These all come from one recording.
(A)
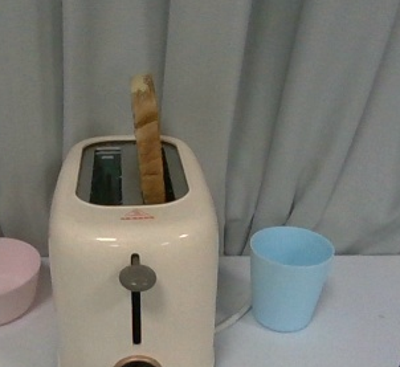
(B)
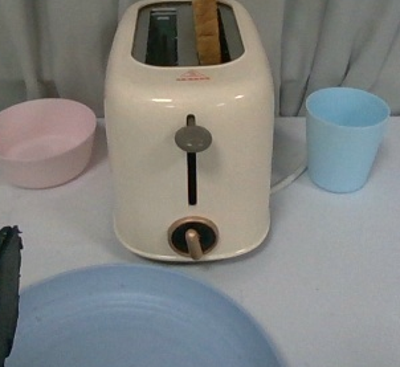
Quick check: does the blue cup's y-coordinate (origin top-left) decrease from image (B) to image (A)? no
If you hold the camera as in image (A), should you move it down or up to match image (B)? down
